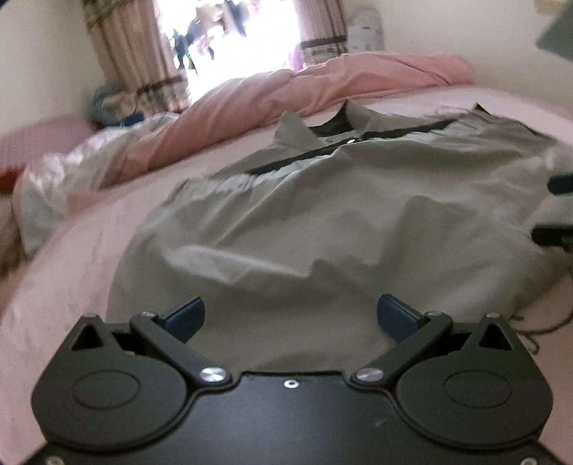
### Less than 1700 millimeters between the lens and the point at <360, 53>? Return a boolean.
true

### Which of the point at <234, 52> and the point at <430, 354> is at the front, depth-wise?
the point at <430, 354>

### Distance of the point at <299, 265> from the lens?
around 171 millimeters

